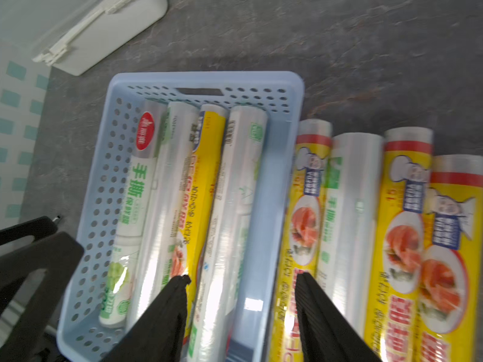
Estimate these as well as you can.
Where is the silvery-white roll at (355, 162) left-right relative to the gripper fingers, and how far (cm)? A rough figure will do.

right by 11 cm

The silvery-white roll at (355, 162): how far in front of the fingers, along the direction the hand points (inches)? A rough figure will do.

approx. 5 in

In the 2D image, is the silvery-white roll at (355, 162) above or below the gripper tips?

above

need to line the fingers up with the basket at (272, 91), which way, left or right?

right

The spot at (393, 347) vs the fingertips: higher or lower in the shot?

lower

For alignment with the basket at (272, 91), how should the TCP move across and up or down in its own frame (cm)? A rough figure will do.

right by 3 cm / up by 7 cm

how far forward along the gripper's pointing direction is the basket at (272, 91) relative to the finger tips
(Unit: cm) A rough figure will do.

approx. 16 cm

